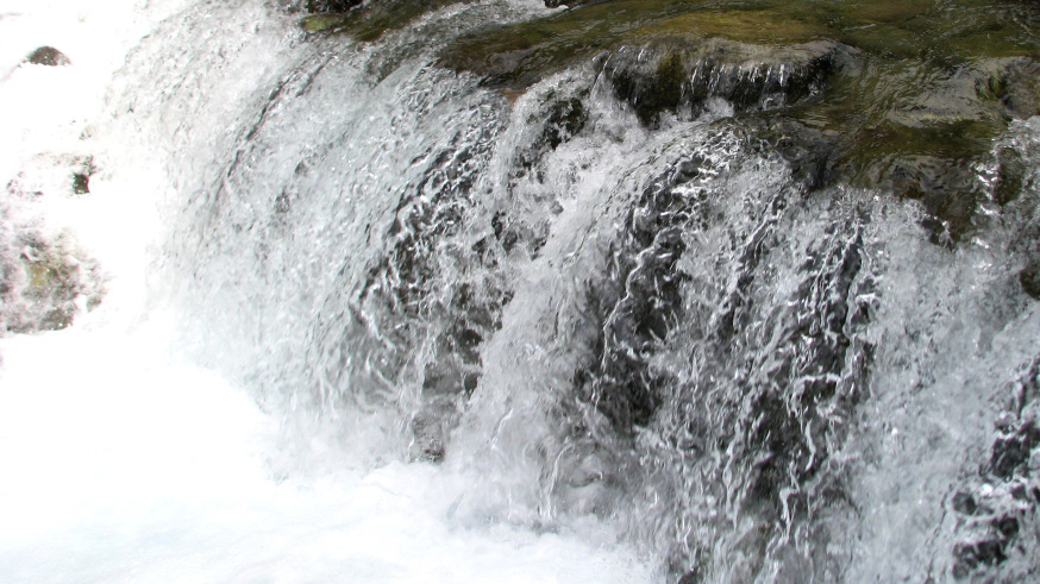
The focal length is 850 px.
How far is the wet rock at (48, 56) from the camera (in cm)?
661.3
